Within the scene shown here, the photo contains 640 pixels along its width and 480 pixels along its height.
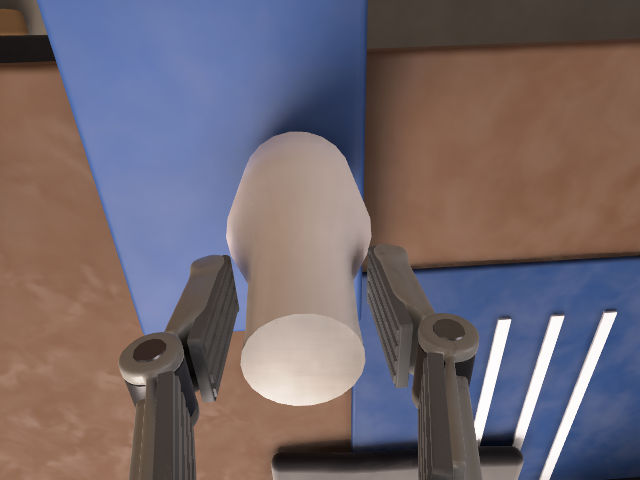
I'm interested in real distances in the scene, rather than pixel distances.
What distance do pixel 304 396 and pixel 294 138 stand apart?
0.123 meters

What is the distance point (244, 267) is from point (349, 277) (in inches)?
1.57

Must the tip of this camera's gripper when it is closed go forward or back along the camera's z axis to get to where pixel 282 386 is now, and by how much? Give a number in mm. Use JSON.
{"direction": "back", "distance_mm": 31}

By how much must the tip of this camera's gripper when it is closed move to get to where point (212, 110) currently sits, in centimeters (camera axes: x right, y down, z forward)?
(-5.2, -9.0, 7.8)

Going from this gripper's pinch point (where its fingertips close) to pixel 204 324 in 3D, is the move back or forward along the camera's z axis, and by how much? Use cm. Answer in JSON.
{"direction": "back", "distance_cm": 2.8}

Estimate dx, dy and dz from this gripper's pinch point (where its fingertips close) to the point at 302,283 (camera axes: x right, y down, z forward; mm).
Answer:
(2, -9, -31)

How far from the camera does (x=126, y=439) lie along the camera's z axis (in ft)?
1.384

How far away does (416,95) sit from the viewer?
273mm

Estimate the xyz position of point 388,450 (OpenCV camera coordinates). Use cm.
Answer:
(7.7, 23.7, 44.1)

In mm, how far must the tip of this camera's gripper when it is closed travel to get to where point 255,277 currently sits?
24

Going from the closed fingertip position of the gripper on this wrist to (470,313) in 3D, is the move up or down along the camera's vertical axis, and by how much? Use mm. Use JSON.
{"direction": "down", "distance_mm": 47}

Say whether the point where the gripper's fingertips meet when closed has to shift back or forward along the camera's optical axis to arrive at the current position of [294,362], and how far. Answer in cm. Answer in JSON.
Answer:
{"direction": "back", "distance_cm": 3.4}

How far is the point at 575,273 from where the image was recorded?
0.343 meters

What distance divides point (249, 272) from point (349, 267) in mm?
33

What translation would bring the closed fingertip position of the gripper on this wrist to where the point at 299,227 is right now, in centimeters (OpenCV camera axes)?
(-0.1, -2.4, -0.6)

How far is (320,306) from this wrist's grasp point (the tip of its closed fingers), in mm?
39

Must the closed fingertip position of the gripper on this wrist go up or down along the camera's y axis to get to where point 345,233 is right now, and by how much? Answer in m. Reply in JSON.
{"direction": "up", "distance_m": 0.023}

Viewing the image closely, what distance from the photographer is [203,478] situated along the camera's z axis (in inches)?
18.18

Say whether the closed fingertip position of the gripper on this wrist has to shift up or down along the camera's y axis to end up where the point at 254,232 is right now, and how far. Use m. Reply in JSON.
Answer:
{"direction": "up", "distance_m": 0.023}

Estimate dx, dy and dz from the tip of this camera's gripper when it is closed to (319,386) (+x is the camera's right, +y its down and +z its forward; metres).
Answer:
(0.006, 0.019, -0.030)
